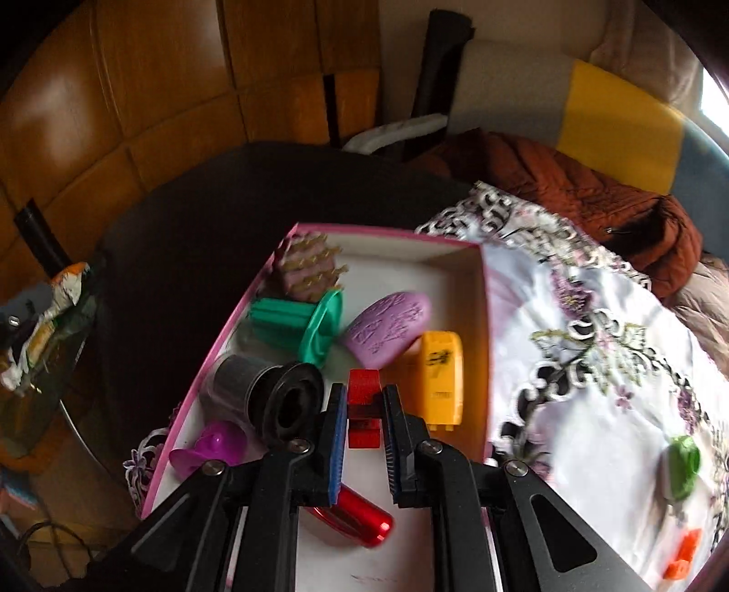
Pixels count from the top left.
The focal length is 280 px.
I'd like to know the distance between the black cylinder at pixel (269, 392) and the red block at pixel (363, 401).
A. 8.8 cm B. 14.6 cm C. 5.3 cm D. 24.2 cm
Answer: C
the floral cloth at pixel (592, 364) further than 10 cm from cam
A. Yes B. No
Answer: A
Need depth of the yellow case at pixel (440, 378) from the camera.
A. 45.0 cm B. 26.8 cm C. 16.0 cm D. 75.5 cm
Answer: C
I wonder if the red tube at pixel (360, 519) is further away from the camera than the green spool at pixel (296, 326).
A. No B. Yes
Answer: A
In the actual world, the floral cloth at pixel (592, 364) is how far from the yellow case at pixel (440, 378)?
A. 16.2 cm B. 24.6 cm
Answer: A
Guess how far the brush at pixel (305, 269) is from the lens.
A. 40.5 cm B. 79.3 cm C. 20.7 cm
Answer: C
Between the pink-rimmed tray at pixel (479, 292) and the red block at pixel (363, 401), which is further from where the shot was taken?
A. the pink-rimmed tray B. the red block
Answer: A
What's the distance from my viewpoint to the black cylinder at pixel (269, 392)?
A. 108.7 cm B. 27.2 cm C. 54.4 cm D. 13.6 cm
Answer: D
